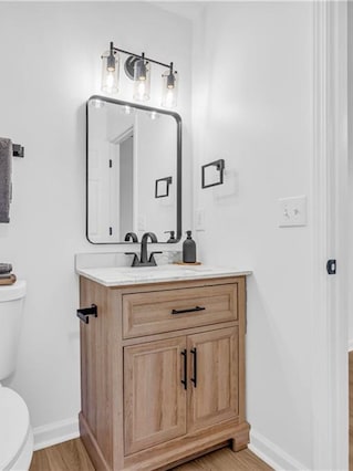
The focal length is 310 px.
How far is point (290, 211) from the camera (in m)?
1.30
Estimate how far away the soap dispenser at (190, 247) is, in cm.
176.8
